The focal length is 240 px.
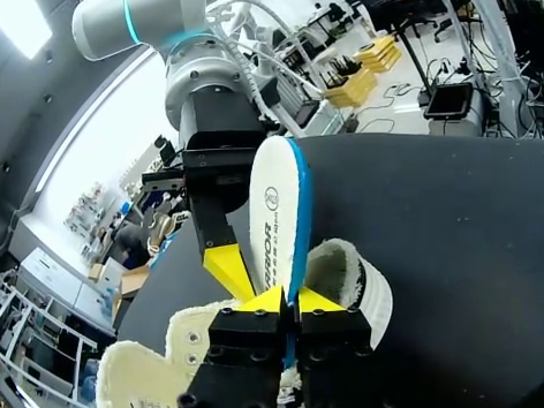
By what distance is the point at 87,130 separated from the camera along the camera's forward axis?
11.021 feet

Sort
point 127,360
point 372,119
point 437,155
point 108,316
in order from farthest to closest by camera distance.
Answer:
point 108,316 → point 372,119 → point 437,155 → point 127,360

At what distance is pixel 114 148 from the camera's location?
366.9cm

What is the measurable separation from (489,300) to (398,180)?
0.15 meters

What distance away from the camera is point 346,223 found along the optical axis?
236 millimetres

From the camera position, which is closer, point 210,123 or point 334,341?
point 334,341

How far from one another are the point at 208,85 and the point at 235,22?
1.27 meters

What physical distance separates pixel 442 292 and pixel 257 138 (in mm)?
179

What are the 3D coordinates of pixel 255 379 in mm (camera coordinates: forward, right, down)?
(62, -6, 55)

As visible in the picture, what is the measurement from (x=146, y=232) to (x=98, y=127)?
3635mm

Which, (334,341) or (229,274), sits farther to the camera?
(229,274)

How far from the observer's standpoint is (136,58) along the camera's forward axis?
3501mm

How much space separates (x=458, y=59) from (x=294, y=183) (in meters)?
2.34

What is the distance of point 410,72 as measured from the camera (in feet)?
5.80

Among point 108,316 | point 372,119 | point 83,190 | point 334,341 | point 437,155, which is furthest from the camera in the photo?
point 83,190

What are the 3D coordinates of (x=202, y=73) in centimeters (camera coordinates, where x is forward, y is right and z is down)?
(20.6, -7.0, -12.6)

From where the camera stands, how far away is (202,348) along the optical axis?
0.452 feet

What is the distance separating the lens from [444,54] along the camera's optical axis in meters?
1.52

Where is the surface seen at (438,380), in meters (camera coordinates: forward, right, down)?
(0.092, 0.098, 0.110)

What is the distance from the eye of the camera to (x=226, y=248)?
14.6cm

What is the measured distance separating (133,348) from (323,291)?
0.13m

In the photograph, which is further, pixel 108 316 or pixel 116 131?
pixel 116 131

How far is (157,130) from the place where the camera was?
12.849 ft
